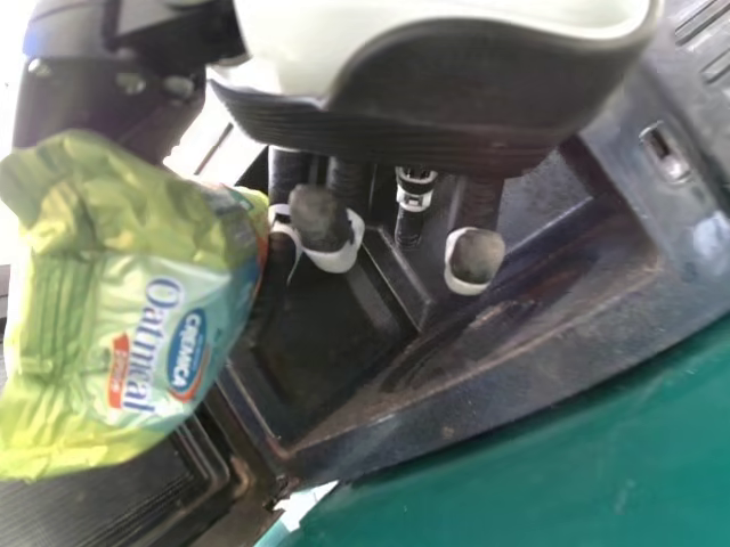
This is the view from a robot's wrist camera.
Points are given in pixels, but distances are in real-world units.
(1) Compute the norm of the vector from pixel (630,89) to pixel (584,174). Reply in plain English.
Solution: distance from pixel (630,89) to pixel (584,174) is roughly 29.7 centimetres
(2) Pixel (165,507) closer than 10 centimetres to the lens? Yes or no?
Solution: No
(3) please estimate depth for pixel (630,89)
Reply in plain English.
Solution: From where the picture was taken, pixel (630,89) is about 13.9 centimetres away.
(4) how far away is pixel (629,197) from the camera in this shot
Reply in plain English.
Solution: The distance between the lens and pixel (629,197) is 15.5 centimetres.
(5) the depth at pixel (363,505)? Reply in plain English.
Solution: Pixel (363,505) lies at roughly 26.0 centimetres from the camera.
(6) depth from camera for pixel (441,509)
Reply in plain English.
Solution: The camera is separated from pixel (441,509) by 19.6 centimetres.
